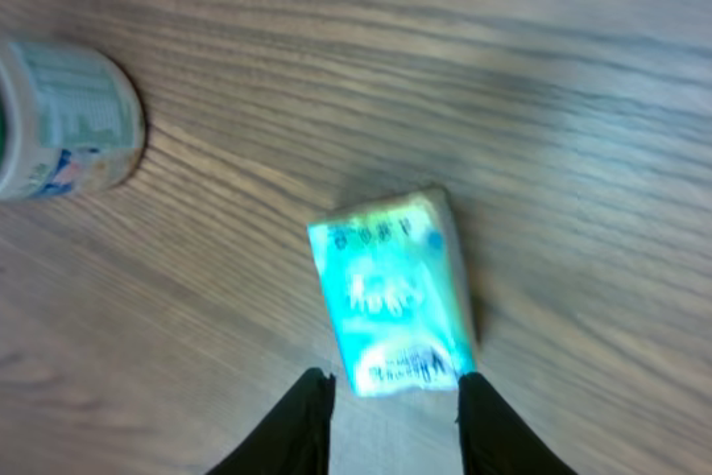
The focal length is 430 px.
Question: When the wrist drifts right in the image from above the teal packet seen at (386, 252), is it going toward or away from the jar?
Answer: away from

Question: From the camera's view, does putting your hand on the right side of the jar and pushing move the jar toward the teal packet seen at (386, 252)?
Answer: no

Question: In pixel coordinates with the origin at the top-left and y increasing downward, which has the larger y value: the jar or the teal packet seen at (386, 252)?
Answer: the teal packet

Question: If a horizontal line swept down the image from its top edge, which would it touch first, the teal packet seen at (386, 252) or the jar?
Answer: the jar

